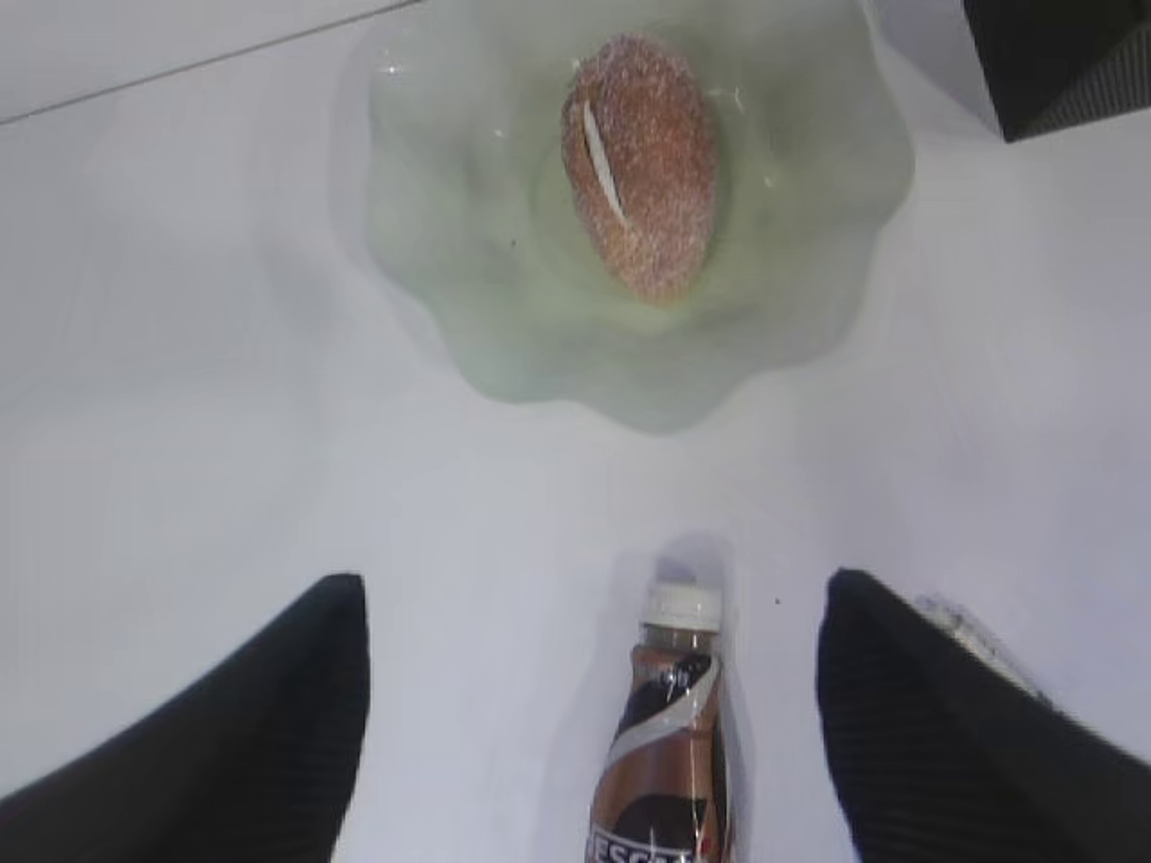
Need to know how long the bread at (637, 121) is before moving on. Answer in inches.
~4.1 in.

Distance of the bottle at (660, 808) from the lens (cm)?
~32.8 cm.

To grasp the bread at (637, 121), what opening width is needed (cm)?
~5.8 cm.

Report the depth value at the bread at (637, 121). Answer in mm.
~339 mm.

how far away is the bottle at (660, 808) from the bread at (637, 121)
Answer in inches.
~10.1 in.

